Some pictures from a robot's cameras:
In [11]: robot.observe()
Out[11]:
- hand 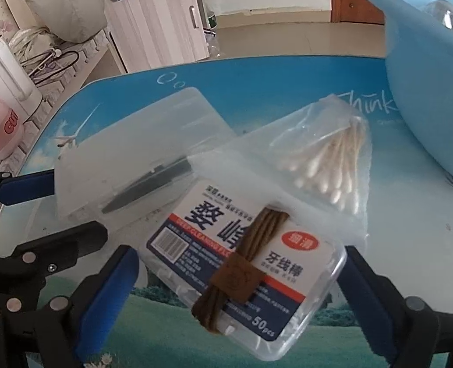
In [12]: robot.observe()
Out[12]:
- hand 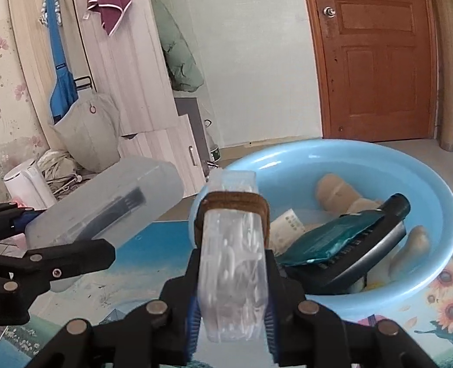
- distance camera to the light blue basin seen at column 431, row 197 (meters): 0.201
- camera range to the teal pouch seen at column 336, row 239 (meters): 0.172
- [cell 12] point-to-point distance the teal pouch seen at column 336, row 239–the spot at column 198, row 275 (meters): 0.116
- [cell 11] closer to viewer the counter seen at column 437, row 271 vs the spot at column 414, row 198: counter seen at column 437, row 271
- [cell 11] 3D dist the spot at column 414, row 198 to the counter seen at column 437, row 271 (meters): 0.045
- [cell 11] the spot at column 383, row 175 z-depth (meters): 0.139
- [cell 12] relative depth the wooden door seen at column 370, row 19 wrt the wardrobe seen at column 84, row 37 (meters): 0.367
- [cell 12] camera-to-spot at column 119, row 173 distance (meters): 0.182
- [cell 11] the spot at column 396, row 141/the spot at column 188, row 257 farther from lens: spot at column 396, row 141
